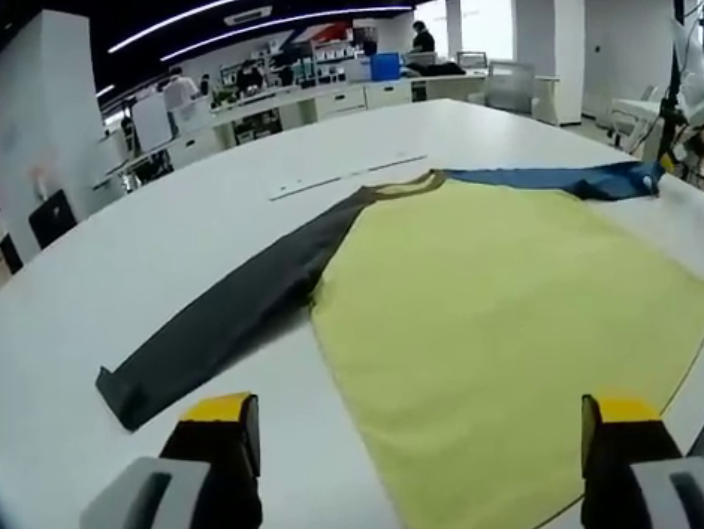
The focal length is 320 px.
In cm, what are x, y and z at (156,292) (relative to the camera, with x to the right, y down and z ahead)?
(-26.5, 3.5, 36.2)

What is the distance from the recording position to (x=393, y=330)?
23.7 centimetres

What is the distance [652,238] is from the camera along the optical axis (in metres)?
0.250

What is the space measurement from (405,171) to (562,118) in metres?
4.279

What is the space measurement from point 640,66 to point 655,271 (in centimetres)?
469.2

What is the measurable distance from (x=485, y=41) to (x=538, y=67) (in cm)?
150.1

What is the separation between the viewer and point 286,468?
16.6cm

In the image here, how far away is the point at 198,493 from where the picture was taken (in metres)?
0.055

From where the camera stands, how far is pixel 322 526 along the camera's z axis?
0.432 feet

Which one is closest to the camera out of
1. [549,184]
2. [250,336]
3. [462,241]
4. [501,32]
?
[250,336]

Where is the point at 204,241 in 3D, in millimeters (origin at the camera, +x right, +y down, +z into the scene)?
(-228, -35, 444)

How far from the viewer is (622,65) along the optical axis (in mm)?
2440

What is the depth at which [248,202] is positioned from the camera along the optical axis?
0.528 metres

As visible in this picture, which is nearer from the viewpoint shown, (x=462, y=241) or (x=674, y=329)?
(x=674, y=329)

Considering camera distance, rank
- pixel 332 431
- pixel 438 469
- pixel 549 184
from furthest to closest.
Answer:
1. pixel 549 184
2. pixel 332 431
3. pixel 438 469

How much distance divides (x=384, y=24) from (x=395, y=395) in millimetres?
7055

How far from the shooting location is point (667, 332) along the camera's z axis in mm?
157

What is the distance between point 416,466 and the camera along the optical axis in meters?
0.151

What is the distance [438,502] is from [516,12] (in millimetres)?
5137

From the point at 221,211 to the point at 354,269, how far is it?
1.122 ft

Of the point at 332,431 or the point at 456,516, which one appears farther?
the point at 332,431

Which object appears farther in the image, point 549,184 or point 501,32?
point 501,32

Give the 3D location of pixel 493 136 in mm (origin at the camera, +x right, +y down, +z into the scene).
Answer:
(307, -292, 616)
